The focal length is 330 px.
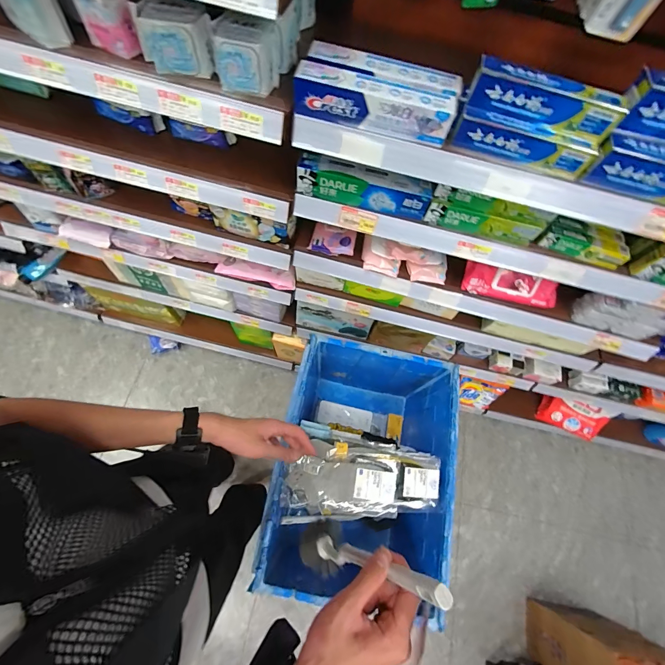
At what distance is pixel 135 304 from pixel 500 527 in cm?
182.0

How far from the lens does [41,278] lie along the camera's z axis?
1222 millimetres

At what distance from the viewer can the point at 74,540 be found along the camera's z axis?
10.79 inches

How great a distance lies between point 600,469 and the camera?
5.113ft

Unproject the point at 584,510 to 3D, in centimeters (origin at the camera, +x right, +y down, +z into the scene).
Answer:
(115.0, 81.4, 150.5)

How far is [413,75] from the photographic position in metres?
0.45

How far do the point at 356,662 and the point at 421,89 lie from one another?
0.66m

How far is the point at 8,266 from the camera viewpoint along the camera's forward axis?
1.23m

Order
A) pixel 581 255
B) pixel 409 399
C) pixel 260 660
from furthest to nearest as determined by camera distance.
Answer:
1. pixel 409 399
2. pixel 581 255
3. pixel 260 660

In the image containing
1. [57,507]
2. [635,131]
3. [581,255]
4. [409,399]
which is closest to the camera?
[57,507]

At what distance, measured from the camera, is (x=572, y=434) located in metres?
1.43

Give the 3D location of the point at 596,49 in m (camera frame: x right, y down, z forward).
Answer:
(0.451, -0.484, 0.563)

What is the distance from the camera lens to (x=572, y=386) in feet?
3.80

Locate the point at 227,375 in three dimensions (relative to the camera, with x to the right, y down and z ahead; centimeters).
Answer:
(-50.7, 20.9, 158.7)

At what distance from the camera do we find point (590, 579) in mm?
1392

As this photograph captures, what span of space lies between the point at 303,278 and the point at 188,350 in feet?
3.15

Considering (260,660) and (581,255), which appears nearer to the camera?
(260,660)

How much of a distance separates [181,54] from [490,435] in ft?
5.63

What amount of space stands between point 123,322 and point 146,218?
2.805 ft

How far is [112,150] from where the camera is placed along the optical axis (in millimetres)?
612

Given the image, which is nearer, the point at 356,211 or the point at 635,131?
the point at 635,131

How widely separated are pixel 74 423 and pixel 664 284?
3.240 ft
